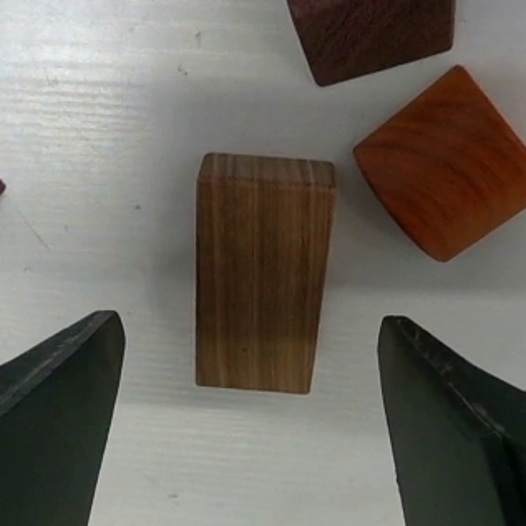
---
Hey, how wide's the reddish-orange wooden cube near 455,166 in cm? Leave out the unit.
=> 2.9
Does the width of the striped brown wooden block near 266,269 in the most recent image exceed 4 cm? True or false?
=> false
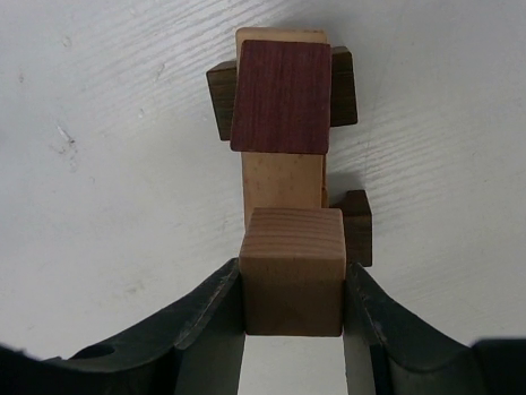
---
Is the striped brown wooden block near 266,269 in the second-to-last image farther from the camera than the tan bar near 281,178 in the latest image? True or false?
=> false
